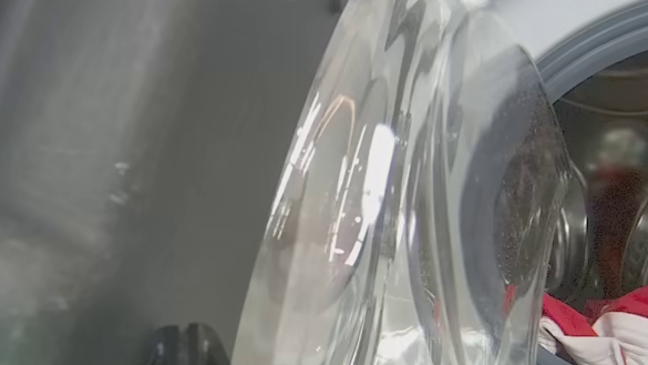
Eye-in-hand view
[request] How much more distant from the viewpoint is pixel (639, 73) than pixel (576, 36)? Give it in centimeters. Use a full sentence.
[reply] From the viewpoint, pixel (639, 73) is farther than pixel (576, 36) by approximately 30.9 cm.
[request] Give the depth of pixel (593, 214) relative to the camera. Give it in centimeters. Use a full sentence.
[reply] The distance between the camera and pixel (593, 214) comes out to 83.4 cm.
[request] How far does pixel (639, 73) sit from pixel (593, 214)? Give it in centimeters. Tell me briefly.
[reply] Straight-line distance, pixel (593, 214) to pixel (639, 73): 18.5 cm.
